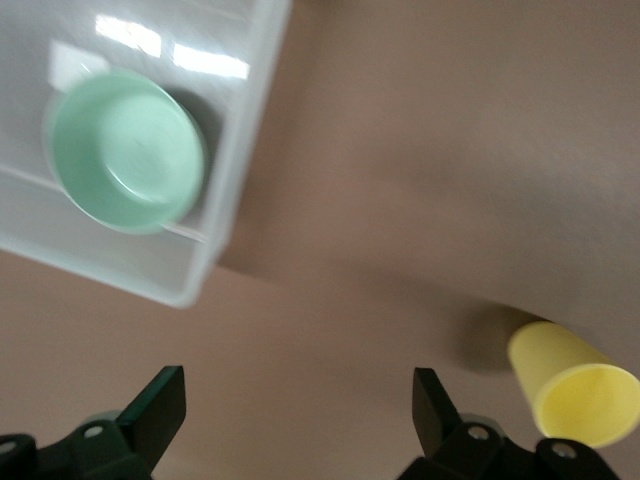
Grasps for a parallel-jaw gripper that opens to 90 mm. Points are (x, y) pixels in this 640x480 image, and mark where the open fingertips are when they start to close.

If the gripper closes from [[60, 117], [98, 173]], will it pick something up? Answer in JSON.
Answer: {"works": false, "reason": "finger_hits_object"}

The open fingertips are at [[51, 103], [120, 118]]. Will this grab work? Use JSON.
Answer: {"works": true}

